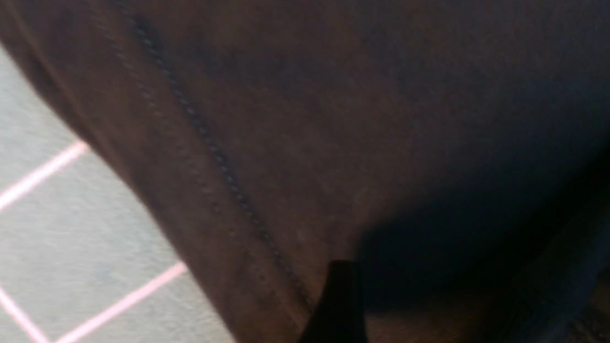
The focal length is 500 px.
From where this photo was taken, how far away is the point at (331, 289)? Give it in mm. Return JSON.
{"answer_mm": 102}
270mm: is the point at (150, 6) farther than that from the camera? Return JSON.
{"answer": false}
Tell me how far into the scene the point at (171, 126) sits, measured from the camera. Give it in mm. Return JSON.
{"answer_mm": 123}
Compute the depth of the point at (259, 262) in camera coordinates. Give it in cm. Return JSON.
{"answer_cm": 12.9}
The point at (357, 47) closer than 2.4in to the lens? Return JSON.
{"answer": false}
